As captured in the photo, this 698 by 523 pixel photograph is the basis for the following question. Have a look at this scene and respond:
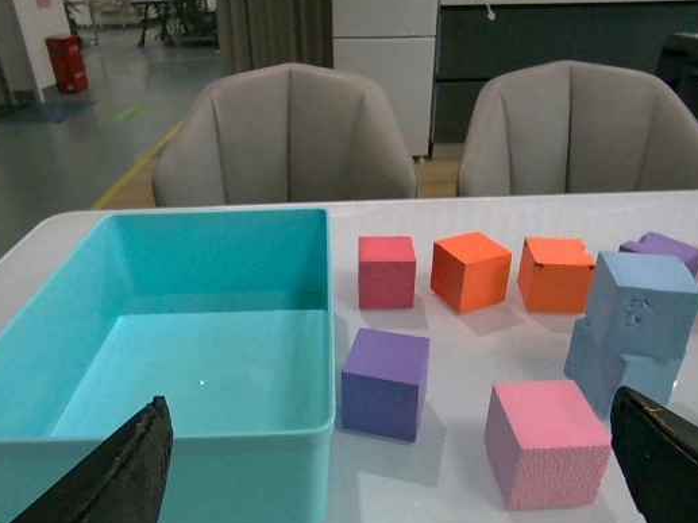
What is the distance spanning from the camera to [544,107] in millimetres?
1047

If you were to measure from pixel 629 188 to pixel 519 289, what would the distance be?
0.593 metres

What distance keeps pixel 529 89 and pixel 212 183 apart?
625 millimetres

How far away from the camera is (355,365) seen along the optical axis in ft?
1.313

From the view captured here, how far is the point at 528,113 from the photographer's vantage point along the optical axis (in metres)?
1.038

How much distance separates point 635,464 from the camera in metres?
0.093

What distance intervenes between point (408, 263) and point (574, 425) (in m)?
0.245

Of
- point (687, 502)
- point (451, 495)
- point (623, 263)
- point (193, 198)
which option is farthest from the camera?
point (193, 198)

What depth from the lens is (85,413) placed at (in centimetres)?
44.1

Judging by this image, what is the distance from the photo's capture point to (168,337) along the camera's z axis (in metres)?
0.537

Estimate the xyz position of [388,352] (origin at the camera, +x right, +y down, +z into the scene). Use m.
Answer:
(0.030, 0.070, 0.414)

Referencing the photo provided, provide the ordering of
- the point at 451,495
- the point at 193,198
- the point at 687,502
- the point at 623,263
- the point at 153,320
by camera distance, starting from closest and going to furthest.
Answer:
the point at 687,502
the point at 451,495
the point at 623,263
the point at 153,320
the point at 193,198

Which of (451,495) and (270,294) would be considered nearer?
(451,495)

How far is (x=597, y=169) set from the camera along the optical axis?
3.492ft

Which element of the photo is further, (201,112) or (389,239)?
(201,112)

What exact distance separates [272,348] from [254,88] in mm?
650

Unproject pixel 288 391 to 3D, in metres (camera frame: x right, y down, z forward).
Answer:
(-0.053, 0.114, 0.466)

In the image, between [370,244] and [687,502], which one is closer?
[687,502]

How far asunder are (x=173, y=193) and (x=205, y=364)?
1.750 feet

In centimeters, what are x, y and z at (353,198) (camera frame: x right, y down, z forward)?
(0.7, -11.7, 101.6)

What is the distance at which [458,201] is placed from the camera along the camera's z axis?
0.865 m

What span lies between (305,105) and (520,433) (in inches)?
31.89

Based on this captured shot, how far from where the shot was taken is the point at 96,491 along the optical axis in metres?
0.072
